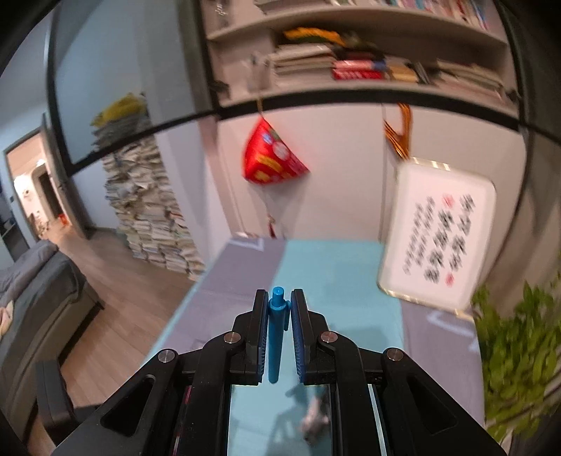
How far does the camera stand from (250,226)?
85.0 cm

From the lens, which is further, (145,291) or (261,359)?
(145,291)

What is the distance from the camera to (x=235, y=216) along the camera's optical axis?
82.8 centimetres

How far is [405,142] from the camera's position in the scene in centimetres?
46.8

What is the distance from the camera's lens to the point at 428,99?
39.0 cm

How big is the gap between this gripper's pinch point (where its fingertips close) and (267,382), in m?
0.225

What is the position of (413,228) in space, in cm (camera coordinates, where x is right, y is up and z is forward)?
(22.8, 1.9, 31.6)

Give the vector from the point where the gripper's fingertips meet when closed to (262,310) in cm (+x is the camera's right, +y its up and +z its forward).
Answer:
(-0.9, 0.3, -3.0)

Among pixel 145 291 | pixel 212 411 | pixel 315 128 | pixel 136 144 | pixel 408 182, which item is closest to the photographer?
pixel 212 411

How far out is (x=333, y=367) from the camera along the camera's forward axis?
0.069m

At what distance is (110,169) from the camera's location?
1.005 m

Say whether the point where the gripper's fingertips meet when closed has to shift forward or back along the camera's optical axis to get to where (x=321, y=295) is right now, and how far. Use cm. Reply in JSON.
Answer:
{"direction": "forward", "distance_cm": 26.0}

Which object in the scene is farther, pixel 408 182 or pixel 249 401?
pixel 408 182

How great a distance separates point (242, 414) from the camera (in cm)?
22.9

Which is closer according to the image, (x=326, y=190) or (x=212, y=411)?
(x=212, y=411)

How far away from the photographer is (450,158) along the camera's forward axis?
17.40 inches

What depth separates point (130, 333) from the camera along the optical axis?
3.101 ft

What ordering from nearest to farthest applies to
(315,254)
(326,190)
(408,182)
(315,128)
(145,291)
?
(408,182) < (315,254) < (315,128) < (326,190) < (145,291)

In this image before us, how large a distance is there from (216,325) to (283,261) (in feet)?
0.676

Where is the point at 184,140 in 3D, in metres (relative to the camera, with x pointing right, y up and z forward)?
(-0.316, 0.333, 0.624)

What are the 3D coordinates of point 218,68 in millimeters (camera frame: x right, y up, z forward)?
(-206, 584, 544)

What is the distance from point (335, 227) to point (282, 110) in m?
0.419

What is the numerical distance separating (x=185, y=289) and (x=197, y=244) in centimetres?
42.4

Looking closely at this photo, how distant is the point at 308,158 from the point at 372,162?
0.630 feet

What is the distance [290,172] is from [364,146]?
226 millimetres

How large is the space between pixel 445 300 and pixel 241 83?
824 mm

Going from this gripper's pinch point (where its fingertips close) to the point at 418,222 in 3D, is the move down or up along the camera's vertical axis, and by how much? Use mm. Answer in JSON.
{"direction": "up", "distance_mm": 65}
